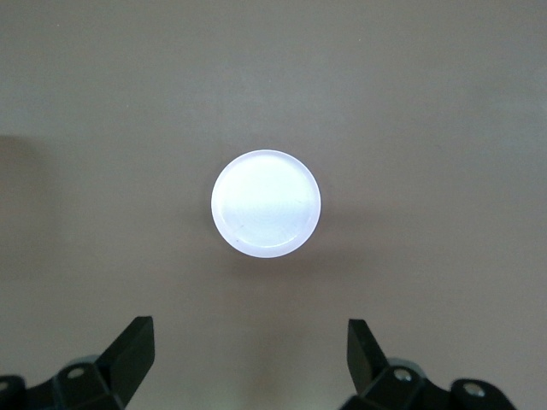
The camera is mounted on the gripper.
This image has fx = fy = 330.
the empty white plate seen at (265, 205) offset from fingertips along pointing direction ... 41 cm
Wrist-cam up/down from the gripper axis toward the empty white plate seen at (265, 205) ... Up
